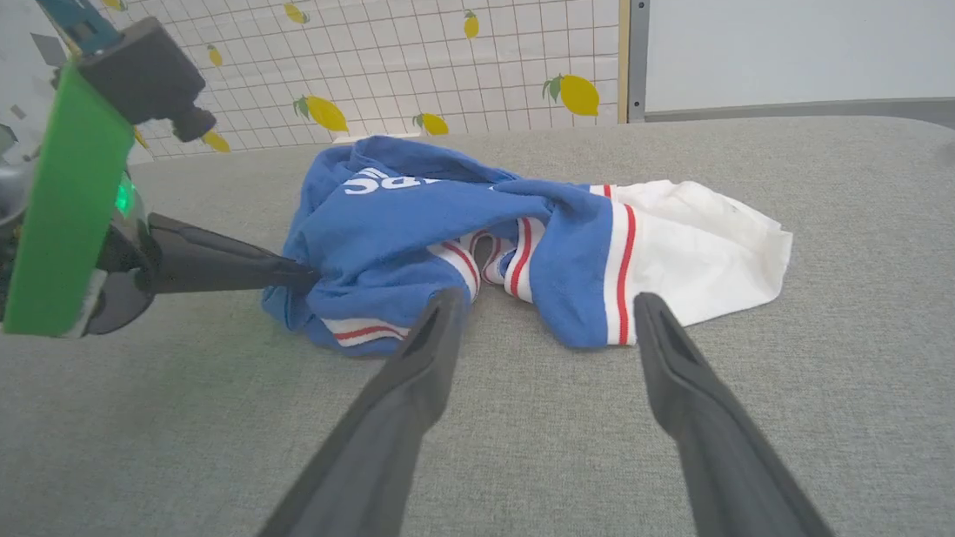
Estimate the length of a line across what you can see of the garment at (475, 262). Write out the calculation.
True size ≈ 27.4 cm
Opposite edges: (288, 234), (760, 305)
Size in pixels = √((760 - 288)² + (305 - 234)²) = 477 px
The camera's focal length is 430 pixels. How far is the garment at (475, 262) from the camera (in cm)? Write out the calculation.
Depth = focal length × true size / size in pixels = 430 × 27.4 / 477 = 24.7 cm
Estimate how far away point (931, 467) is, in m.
0.18
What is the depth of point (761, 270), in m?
0.25
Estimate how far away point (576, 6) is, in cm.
73.6
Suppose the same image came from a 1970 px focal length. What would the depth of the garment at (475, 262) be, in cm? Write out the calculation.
Depth = focal length × true size / size in pixels = 1970 × 27.4 / 477 = 113.2 cm
